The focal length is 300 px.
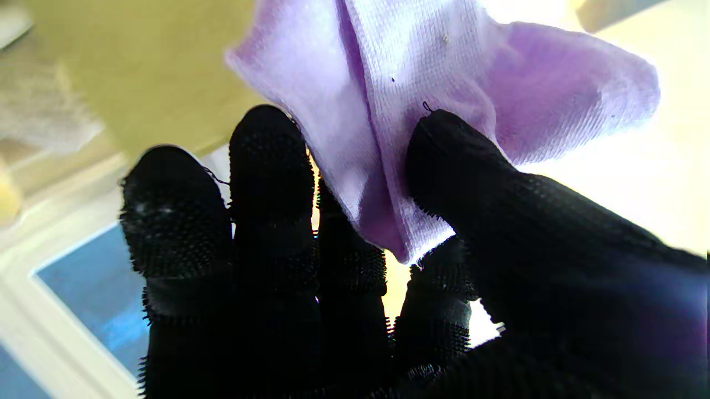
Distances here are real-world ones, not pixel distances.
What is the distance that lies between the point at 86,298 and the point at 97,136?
20.5cm

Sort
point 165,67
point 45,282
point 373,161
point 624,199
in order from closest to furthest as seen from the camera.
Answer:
point 373,161
point 165,67
point 45,282
point 624,199

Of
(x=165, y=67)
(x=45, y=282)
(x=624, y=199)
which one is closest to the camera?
(x=165, y=67)

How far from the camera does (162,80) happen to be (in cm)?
19.8

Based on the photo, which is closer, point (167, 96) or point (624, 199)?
point (167, 96)

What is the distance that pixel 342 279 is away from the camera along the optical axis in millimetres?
111

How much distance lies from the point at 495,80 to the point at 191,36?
19.3 cm

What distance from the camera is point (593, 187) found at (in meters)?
0.661

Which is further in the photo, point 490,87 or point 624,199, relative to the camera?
point 624,199

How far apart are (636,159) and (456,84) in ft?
2.772

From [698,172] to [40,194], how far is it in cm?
129.6

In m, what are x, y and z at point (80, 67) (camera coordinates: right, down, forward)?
(-0.166, -0.084, 0.184)

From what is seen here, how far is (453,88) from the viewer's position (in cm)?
10.4

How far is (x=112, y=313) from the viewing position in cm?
38.8

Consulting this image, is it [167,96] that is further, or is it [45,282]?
[45,282]

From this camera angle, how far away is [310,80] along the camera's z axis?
0.300 feet

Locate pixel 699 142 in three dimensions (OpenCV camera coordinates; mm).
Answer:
(850, -148, 722)

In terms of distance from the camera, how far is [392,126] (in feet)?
0.318

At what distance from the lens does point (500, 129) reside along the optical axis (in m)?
0.110

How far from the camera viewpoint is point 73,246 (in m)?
0.368

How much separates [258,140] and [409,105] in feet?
0.162

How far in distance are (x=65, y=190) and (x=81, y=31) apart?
273 mm

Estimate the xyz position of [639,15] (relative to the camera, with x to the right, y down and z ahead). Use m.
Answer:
(0.606, -0.392, 0.621)
